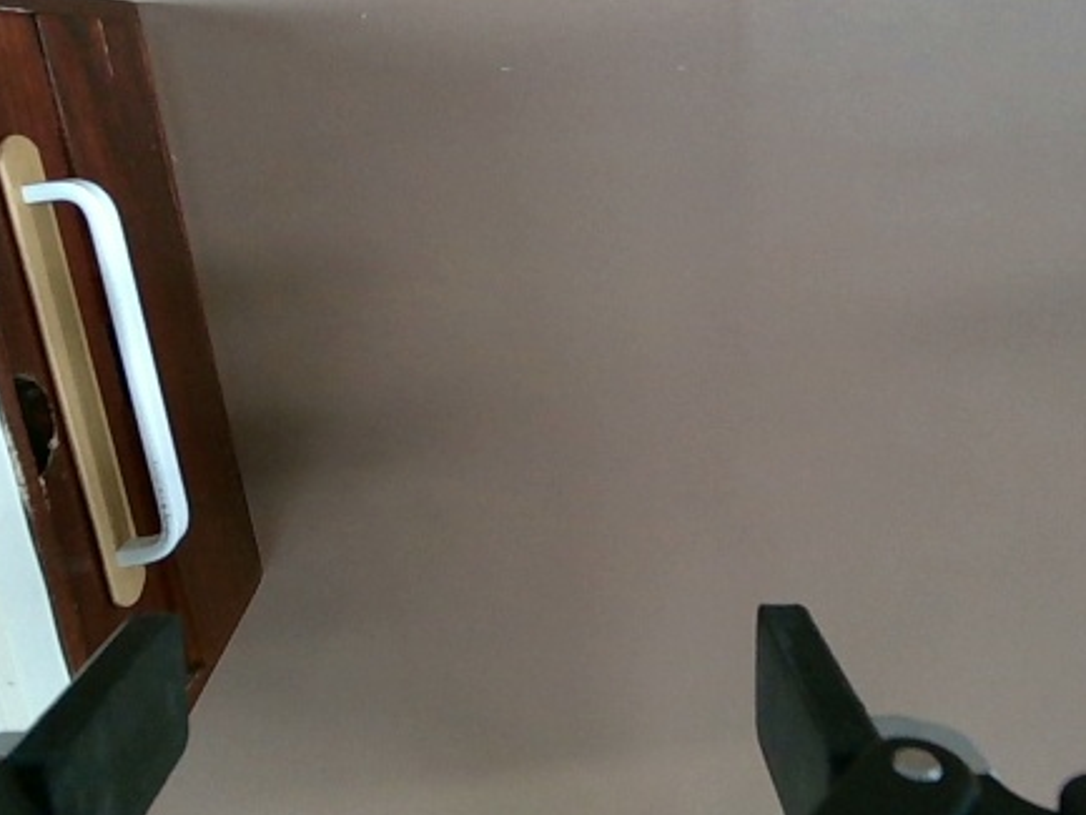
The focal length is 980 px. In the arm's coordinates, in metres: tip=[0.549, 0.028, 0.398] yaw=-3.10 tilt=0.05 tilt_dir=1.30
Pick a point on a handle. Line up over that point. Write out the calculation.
Handle: pixel (146, 377)
Going straight down, the gripper lands at: (520, 212)
Error right in the image ≈ -0.156 m
Error up in the image ≈ -0.044 m
Image right, in the arm's axes = (cos(yaw), sin(yaw)) = (cos(-3.10), sin(-3.10)) = (-0.999, -0.042)
Image up, in the arm's axes = (-sin(yaw), cos(yaw)) = (0.042, -0.999)
Move = error right · image right + error up · image up = -0.156 · (-0.999, -0.042) + (-0.044) · (0.042, -0.999) = (0.154, 0.051) m
New position = tip + move = (0.549, 0.028) + (0.154, 0.051) = (0.703, 0.079) m
Distance to move = √(0.154² + 0.051²) = 0.162 m
Lined up before moving (within 0.02 m)? 0.162 ≥ 0.02, so no
